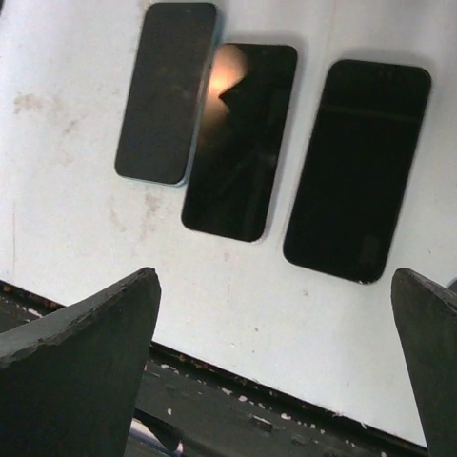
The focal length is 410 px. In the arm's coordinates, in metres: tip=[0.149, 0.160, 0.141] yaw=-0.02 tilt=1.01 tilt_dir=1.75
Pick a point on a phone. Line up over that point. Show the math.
Phone: pixel (363, 142)
Where the gripper would land: (339, 272)
Gap right in the picture ≈ 0.018 m
Gap up in the picture ≈ 0.088 m
Picture right, in the arm's axes = (cos(yaw), sin(yaw)) = (cos(-0.02), sin(-0.02)) = (1.000, -0.020)
Picture up, in the arm's axes = (-sin(yaw), cos(yaw)) = (0.020, 1.000)
Move = gap right × picture right + gap up × picture up = 0.018 × (1.000, -0.020) + 0.088 × (0.020, 1.000) = (0.020, 0.088) m
New position = tip + move = (0.149, 0.160) + (0.020, 0.088) = (0.169, 0.248) m
Distance to move = √(0.020² + 0.088²) = 0.090 m
Already lined up (within 0.02 m)? 0.090 ≥ 0.02, so no
